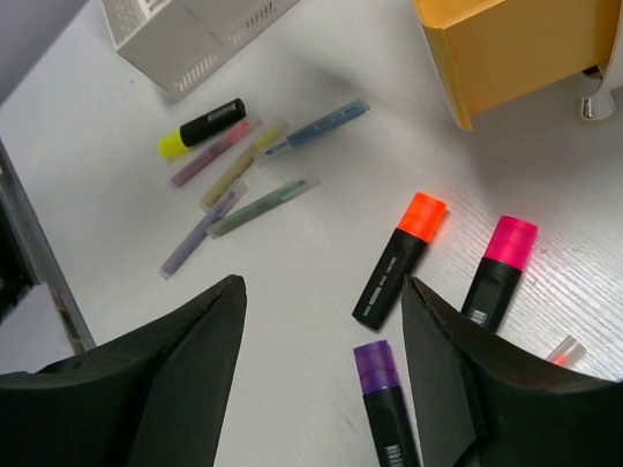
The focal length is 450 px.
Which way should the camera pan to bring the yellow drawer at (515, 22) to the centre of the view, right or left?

right

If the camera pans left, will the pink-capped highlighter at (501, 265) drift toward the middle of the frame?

no

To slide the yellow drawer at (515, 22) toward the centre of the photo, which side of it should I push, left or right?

right

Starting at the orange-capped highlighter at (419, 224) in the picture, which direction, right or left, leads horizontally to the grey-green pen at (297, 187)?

left

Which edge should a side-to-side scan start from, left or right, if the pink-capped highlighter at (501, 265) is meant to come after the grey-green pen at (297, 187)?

left

